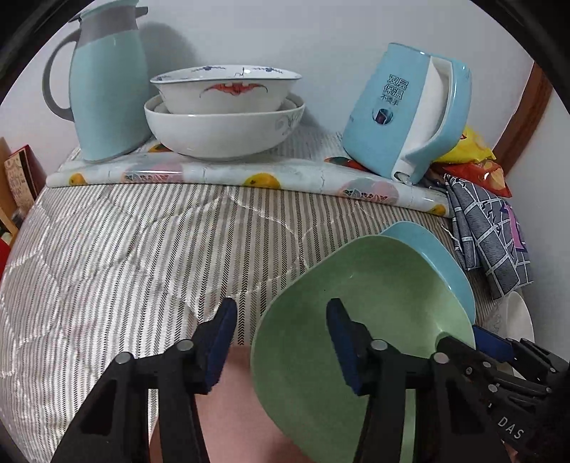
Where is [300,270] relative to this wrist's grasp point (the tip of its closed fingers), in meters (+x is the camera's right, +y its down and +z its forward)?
(0.016, -0.016, 0.055)

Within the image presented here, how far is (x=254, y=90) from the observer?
0.16m

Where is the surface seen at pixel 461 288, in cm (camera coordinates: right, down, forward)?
(19.8, 4.4, 17.8)

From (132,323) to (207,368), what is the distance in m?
0.11

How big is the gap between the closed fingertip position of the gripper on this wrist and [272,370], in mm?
42

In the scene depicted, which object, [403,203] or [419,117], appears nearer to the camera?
[419,117]

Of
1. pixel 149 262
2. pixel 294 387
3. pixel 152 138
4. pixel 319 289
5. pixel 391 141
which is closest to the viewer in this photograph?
pixel 294 387

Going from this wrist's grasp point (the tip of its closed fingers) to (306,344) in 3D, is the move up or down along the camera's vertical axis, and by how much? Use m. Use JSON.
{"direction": "down", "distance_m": 0.022}

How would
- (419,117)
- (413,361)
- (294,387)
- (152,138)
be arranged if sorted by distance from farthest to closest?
(152,138) → (419,117) → (294,387) → (413,361)

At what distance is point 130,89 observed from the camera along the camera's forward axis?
0.17 metres

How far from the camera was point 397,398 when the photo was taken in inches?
1.89

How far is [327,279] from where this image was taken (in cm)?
13.1

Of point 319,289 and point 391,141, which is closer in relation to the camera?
point 319,289

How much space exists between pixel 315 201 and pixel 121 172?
22.6cm

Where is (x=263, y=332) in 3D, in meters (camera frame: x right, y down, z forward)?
(-0.009, 0.040, 0.098)

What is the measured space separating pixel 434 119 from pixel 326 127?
22.4 centimetres

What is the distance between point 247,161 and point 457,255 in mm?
306

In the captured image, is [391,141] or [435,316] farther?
[391,141]

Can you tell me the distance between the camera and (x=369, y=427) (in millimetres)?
41

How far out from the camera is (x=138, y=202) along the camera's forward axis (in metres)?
0.19

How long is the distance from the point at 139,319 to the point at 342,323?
5.77 inches

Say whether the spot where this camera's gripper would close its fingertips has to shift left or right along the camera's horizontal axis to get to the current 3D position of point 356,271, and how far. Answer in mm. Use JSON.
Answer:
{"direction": "right", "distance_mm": 52}

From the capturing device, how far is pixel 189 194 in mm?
211

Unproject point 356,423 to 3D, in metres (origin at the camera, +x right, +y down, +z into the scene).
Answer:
(0.047, 0.109, 0.098)

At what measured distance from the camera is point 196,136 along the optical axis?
17.1cm

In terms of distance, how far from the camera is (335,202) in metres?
0.24

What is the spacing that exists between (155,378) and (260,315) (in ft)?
0.34
